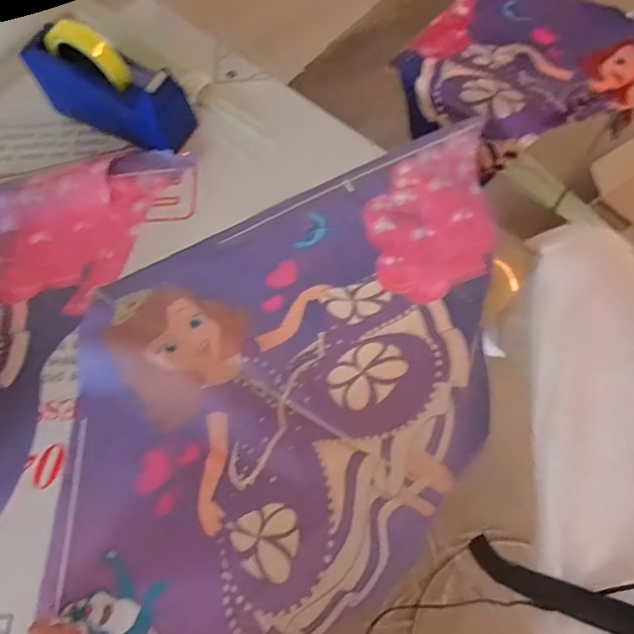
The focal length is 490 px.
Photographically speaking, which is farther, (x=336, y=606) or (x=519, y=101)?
(x=519, y=101)

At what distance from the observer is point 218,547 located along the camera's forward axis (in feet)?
1.52

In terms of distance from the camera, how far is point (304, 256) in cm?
58.8

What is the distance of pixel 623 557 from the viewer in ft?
1.31

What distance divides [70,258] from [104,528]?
312 millimetres

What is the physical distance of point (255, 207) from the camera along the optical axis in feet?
2.02

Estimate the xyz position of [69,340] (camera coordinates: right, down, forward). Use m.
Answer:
(-0.274, 0.026, 0.537)

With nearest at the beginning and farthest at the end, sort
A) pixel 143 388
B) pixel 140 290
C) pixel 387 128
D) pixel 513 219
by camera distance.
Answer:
1. pixel 143 388
2. pixel 140 290
3. pixel 513 219
4. pixel 387 128

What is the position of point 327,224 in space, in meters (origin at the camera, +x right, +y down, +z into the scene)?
(0.013, -0.114, 0.596)

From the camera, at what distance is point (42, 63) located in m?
0.61

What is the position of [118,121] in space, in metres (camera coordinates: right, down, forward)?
(-0.260, -0.256, 0.636)

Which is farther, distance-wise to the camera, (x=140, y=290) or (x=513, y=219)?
(x=513, y=219)

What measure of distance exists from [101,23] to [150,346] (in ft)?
1.92

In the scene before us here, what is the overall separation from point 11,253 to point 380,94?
1.00m

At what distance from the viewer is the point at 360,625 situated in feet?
2.56

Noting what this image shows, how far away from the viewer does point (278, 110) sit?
2.148 ft

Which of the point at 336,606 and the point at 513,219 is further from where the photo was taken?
the point at 513,219

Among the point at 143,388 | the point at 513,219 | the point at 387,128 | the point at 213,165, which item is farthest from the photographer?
the point at 387,128

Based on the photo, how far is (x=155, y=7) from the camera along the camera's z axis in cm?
78.0

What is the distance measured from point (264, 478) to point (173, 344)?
17.6 centimetres

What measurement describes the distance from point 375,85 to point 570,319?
1.02 meters

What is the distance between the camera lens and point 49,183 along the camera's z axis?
60.9 centimetres

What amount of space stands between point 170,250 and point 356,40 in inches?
39.74
